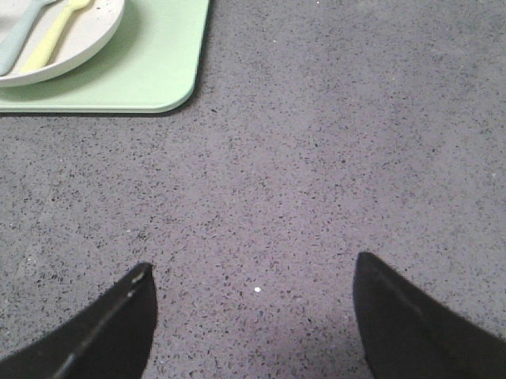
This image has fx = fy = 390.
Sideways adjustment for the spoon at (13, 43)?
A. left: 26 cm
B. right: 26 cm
A

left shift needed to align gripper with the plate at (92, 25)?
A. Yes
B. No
A

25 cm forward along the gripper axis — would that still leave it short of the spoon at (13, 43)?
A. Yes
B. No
A

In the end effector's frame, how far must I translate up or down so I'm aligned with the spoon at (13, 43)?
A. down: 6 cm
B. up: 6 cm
B

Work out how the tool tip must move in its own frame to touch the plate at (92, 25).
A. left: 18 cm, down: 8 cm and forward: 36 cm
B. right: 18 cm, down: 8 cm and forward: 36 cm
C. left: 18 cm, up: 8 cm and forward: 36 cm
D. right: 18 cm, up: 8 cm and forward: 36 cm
C

